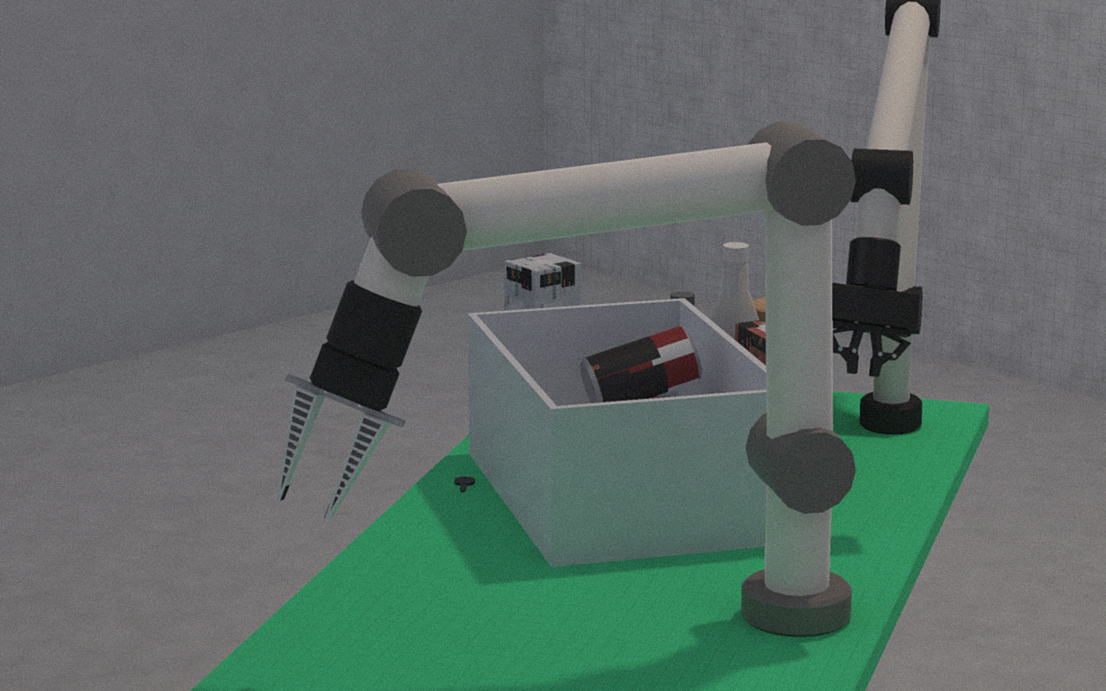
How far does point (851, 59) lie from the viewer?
18.756ft

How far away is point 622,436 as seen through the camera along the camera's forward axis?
2624 millimetres

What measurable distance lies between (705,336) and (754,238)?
3141 millimetres

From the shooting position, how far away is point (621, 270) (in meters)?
6.379

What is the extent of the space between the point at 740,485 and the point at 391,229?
0.569m

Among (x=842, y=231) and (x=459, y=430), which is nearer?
(x=459, y=430)

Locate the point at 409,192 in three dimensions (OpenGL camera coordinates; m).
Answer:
(-0.128, 0.136, -2.282)

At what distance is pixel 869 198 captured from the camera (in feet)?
8.822

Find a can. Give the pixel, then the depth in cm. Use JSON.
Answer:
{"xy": [642, 368], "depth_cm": 280.7}

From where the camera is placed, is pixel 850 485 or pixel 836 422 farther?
pixel 836 422

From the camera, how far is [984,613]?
13.957ft

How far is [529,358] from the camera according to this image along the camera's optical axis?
2975mm

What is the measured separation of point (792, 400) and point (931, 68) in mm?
3266

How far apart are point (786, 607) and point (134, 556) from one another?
2279 mm

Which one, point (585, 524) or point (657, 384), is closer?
point (585, 524)

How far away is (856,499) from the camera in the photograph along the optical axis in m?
2.841

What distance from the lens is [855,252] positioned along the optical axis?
268.2cm

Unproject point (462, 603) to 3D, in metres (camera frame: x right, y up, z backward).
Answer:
(-0.089, -0.255, -2.547)
